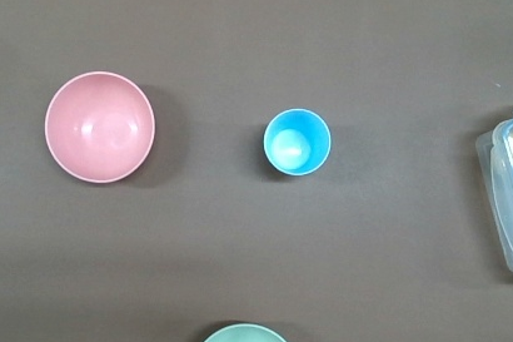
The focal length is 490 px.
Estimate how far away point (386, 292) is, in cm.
63.5
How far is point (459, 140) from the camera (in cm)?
63.1
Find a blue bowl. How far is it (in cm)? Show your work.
Position in the image: (295, 135)
Edges: (297, 109), (297, 174)
Apparent size = 174 − 109 = 65 px
Real size ≈ 8.1 cm
Depth = focal length × real size ÷ apparent size = 490 × 8.1 ÷ 65 = 61.1 cm
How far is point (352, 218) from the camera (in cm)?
63.5
